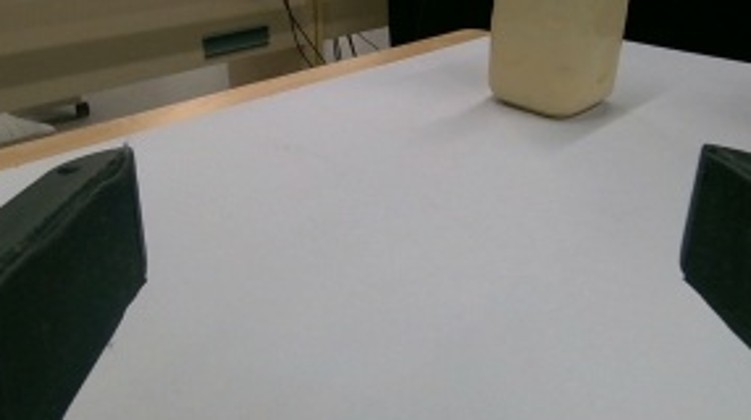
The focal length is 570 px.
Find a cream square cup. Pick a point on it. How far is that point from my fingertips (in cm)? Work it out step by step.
Where the fingertips would meet: at (398, 172), depth ≈ 11.4 cm
Cream square cup: at (557, 38), depth ≈ 40.8 cm
Ahead = object depth - fingertip depth = 40.8 - 11.4 = 29.4 cm
Right of the fingertips ≈ 13.9 cm
Down from the fingertips ≈ -7.7 cm
Straight-line distance = √(ahead² + right² + down²) = √(29.4² + 13.9² + (-7.7)²) = 33.4 cm
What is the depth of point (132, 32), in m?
1.45
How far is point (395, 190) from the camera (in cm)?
34.3
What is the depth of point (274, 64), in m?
1.88
